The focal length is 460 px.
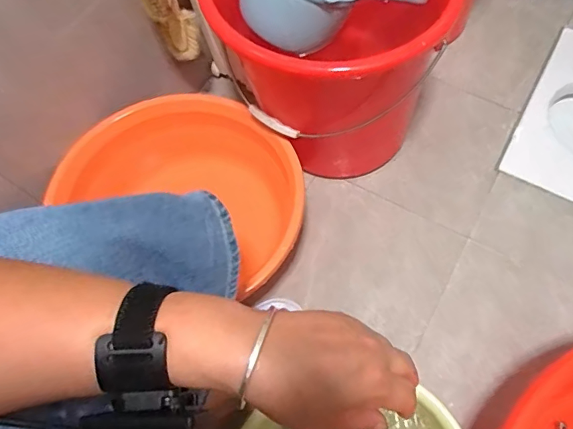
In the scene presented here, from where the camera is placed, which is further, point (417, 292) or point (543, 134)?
point (543, 134)

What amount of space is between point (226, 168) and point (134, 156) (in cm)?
15.1

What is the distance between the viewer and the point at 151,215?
43.6cm

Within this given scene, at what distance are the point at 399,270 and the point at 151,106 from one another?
501 mm

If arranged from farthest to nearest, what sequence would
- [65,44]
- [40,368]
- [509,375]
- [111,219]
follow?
[65,44], [509,375], [111,219], [40,368]

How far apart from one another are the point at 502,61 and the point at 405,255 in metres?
0.473

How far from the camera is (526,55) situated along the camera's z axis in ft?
2.944

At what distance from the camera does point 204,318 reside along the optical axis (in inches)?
10.55

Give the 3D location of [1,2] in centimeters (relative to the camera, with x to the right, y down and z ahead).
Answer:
(-28.6, -21.8, 55.4)

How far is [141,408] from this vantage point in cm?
27.7

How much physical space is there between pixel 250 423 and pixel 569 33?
1.019 m

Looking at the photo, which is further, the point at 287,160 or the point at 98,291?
the point at 287,160

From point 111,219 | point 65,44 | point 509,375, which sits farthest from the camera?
point 65,44

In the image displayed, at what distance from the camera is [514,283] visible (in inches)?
29.40

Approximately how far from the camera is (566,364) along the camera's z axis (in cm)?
50.1

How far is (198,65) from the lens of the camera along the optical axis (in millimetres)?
972

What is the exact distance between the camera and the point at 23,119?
2.186ft

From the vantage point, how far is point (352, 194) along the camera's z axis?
85.8cm

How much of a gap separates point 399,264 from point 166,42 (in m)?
0.556

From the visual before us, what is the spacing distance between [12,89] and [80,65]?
21.2 centimetres

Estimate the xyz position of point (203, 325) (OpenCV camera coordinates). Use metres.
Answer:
(-0.043, 0.062, 0.266)

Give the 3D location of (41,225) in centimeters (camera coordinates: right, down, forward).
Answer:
(-16.6, 1.0, 36.2)

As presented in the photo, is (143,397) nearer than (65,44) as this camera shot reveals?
Yes
